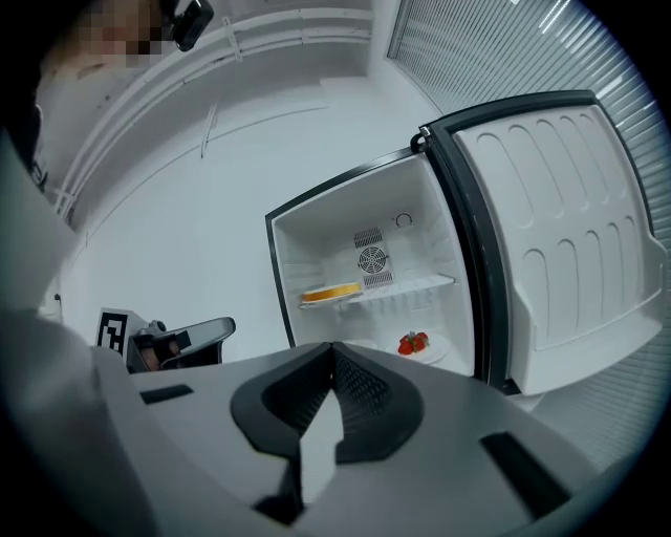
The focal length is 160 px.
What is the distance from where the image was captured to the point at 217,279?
28.66 inches

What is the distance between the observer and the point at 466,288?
215 millimetres

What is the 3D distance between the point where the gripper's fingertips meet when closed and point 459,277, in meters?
0.25

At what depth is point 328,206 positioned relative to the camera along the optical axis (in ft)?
1.22

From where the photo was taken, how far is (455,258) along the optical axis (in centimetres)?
22.6

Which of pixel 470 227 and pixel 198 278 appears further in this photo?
pixel 198 278

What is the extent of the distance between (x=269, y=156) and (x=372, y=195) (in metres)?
0.79

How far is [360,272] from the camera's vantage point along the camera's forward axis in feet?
1.67

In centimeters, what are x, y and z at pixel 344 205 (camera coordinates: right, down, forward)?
(2.2, -15.4, 37.9)

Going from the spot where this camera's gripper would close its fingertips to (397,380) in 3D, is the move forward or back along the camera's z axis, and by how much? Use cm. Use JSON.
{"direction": "back", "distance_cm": 4.7}

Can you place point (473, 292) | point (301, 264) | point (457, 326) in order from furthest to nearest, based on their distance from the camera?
point (301, 264) > point (457, 326) > point (473, 292)

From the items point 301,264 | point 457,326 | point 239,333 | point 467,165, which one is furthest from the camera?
point 239,333

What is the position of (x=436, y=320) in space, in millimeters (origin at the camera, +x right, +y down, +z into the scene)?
(297, 158, 407)

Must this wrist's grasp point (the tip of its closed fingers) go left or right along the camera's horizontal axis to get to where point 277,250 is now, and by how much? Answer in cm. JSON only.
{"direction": "left", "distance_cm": 14.0}

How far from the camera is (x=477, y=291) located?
0.20m

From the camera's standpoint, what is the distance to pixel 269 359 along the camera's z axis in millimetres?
79

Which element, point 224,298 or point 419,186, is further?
point 224,298

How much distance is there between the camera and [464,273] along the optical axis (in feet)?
0.70

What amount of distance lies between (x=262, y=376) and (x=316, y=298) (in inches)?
12.95

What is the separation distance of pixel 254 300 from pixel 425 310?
721mm

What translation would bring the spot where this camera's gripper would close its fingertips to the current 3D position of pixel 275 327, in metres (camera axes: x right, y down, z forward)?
(-0.280, 0.236, 0.590)

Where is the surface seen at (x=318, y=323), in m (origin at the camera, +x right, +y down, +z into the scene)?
(-0.052, 0.170, 0.457)

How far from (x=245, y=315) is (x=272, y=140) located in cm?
103.5

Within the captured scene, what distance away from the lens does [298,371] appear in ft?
0.23

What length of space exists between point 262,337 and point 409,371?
79.8 centimetres

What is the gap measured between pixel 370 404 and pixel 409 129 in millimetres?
1095

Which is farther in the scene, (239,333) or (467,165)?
(239,333)
